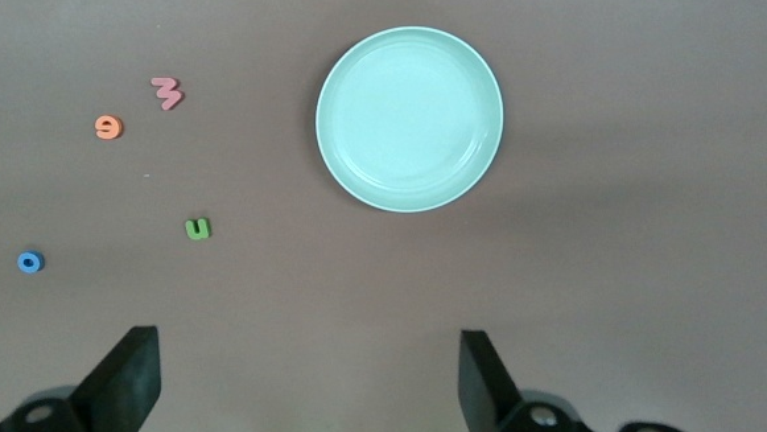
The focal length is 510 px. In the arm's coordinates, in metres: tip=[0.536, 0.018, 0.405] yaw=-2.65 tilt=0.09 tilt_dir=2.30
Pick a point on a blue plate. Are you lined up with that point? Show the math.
Blue plate: at (411, 103)
Where the gripper would land: (326, 138)
Error right in the picture ≈ 0.093 m
Error up in the picture ≈ 0.035 m
Picture right, in the arm's axes = (cos(yaw), sin(yaw)) = (cos(-2.65), sin(-2.65)) = (-0.882, -0.472)
Picture up, in the arm's axes = (-sin(yaw), cos(yaw)) = (0.472, -0.882)
Move = error right · picture right + error up · picture up = 0.093 · (-0.882, -0.472) + 0.035 · (0.472, -0.882) = (-0.066, -0.075) m
New position = tip + move = (0.536, 0.018) + (-0.066, -0.075) = (0.470, -0.057) m
Length of the move = √((-0.066)² + (-0.075)²) = 0.100 m
Lined up (within 0.02 m)? 0.100 ≥ 0.02, so no
